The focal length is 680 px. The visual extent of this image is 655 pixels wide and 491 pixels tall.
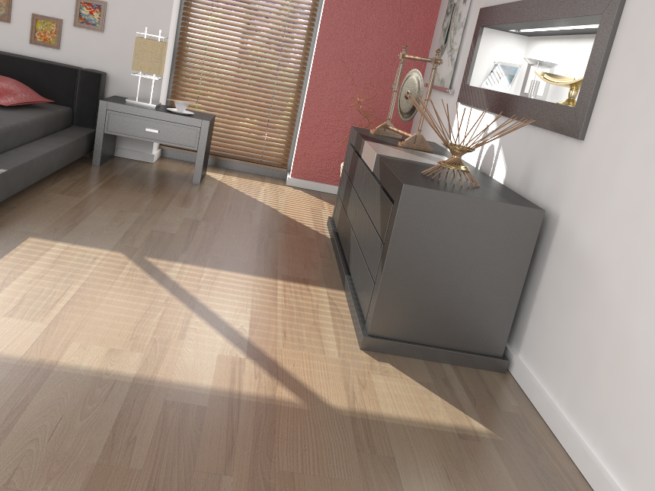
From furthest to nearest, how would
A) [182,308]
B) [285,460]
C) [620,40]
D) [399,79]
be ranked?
[399,79] > [182,308] > [620,40] > [285,460]

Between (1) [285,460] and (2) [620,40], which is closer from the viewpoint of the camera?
(1) [285,460]

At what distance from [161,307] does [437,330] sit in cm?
98

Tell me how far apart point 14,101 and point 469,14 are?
2701 millimetres

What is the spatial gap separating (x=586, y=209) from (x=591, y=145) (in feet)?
0.71

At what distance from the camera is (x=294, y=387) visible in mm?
2029

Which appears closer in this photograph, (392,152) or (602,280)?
(602,280)

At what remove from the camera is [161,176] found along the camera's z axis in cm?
438

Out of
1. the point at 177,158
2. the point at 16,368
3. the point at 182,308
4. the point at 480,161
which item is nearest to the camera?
the point at 16,368

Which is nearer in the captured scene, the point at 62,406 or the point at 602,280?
the point at 62,406

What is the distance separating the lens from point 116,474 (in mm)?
1482

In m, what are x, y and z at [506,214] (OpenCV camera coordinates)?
(0.61, -0.11, 2.32)

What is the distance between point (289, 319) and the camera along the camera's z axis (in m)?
2.53

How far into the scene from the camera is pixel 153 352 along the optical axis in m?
2.06

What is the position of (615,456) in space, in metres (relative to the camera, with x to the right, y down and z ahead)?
(0.75, 0.55, 1.80)

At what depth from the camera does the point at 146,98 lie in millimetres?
4631

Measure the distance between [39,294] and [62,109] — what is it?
2.36 metres

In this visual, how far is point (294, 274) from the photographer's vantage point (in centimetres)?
304

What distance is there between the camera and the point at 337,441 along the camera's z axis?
180cm

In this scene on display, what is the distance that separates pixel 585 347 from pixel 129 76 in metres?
3.63

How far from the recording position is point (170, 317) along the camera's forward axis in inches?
91.6

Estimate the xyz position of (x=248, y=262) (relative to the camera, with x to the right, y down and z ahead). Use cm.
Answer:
(-36, 8, 307)

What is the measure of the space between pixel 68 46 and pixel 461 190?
329 centimetres
